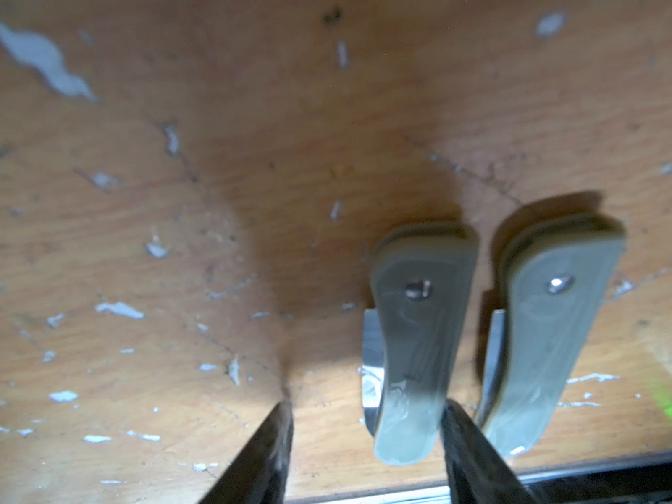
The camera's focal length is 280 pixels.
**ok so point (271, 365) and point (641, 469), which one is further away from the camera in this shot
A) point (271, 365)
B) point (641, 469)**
B)

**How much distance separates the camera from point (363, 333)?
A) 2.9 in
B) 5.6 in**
A)

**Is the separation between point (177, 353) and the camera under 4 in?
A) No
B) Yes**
B)

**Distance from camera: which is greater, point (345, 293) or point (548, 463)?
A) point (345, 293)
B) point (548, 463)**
B)

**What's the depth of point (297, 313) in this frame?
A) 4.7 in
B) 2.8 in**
B)

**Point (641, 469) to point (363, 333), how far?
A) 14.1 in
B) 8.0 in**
B)

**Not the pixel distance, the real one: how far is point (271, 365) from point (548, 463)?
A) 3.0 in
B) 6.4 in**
B)

